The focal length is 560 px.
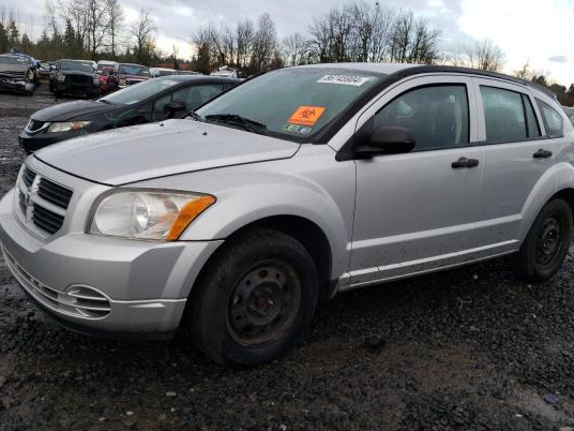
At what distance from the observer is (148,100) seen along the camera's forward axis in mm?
7639

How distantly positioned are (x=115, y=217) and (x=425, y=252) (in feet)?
6.95

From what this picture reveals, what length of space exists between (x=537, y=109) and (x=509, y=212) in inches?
39.7

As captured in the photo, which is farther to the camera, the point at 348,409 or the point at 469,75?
the point at 469,75

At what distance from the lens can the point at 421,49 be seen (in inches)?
2025

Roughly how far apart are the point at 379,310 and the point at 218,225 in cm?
184

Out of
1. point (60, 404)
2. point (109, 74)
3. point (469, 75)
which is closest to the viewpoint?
point (60, 404)

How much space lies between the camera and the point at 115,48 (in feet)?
238

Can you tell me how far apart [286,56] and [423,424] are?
68918 mm

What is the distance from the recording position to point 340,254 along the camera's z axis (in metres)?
3.32

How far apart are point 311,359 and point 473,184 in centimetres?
174

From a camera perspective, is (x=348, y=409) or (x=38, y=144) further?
(x=38, y=144)

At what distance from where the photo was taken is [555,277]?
5.32 m

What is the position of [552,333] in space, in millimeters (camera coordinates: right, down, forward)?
(1901, 850, 4018)

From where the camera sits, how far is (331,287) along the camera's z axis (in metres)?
3.40

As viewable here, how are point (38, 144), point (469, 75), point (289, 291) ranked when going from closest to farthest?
point (289, 291), point (469, 75), point (38, 144)

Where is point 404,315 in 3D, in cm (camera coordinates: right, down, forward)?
(86, 73, 408)

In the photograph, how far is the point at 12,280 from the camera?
13.4 ft

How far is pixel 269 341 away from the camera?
125 inches

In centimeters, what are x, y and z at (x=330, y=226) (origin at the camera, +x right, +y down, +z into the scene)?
(25, 7, 321)

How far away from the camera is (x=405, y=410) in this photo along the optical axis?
2879 millimetres

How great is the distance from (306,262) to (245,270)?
39 centimetres

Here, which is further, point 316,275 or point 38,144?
point 38,144
